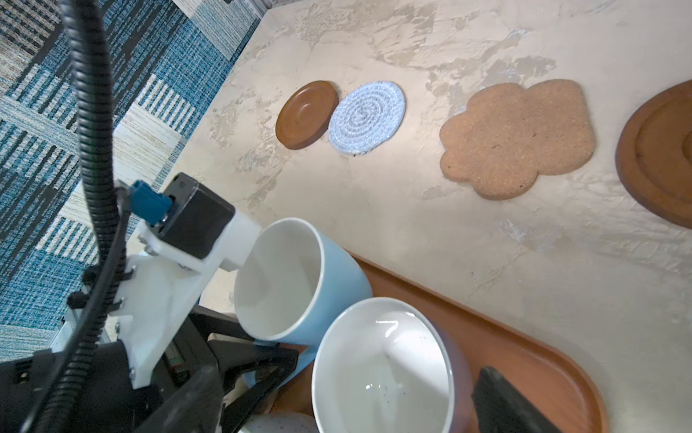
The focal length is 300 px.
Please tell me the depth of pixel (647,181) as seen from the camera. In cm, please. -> 20.3 centimeters
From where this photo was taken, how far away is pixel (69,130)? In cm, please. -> 56.2 centimeters
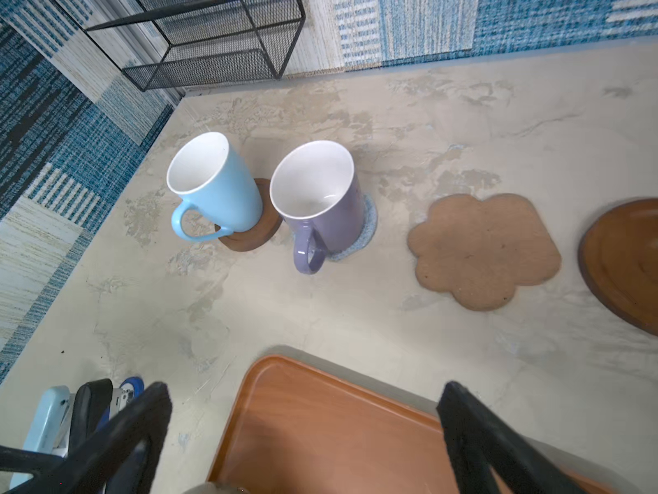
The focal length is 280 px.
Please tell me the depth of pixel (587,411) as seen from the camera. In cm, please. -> 22.1 centimeters
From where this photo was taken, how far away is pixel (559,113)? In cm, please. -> 33.0 centimeters
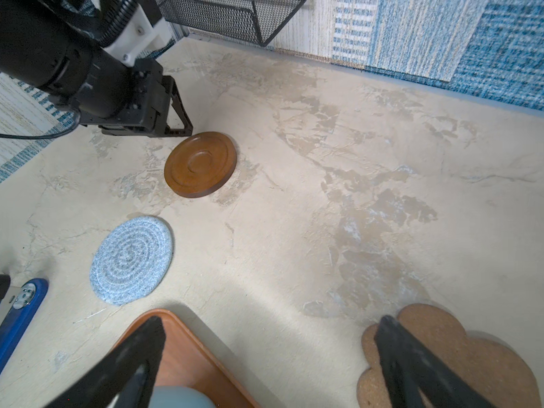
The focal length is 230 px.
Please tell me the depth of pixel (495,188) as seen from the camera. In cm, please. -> 25.0 centimeters
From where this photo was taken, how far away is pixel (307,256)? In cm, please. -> 25.1 centimeters
